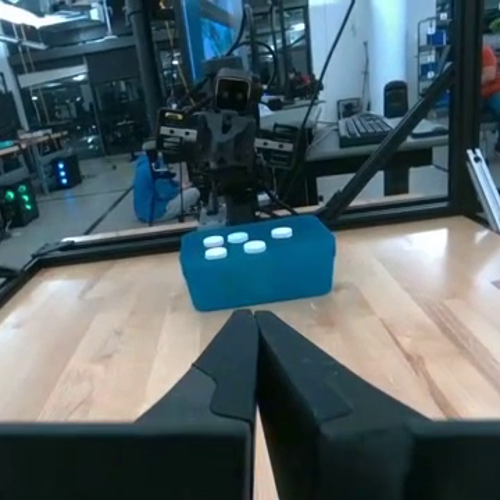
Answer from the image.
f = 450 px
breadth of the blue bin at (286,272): 17.5 cm
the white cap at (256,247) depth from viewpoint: 54.1 cm
